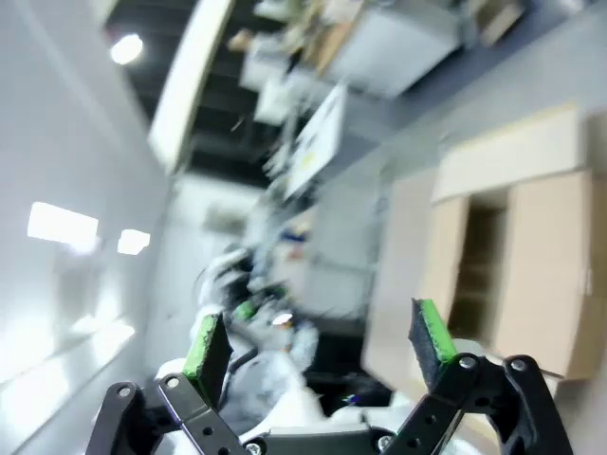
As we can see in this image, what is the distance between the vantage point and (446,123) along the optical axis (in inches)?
89.89

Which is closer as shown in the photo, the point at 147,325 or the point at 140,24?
the point at 140,24

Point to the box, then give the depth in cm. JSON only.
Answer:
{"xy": [513, 255], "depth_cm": 40.7}

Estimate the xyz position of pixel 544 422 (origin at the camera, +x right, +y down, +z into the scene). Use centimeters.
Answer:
(6.3, 4.9, 6.4)

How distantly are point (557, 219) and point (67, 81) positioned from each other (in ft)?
9.116

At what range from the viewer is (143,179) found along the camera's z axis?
4.125m

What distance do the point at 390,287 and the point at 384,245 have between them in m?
0.148

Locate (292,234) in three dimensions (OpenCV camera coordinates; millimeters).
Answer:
(-62, -7, 1970)

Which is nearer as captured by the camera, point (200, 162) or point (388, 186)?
point (388, 186)

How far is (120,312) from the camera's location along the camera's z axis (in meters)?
3.914

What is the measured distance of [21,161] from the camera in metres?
1.612

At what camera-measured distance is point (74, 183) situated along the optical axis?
239.6 cm

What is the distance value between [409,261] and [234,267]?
1.493 feet

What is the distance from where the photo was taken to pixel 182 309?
549.7 cm

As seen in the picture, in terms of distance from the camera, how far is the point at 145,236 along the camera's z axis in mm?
4608

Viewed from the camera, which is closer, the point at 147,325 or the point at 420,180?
the point at 420,180

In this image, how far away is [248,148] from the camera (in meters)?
6.186

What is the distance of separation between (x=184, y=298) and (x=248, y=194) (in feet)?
7.045
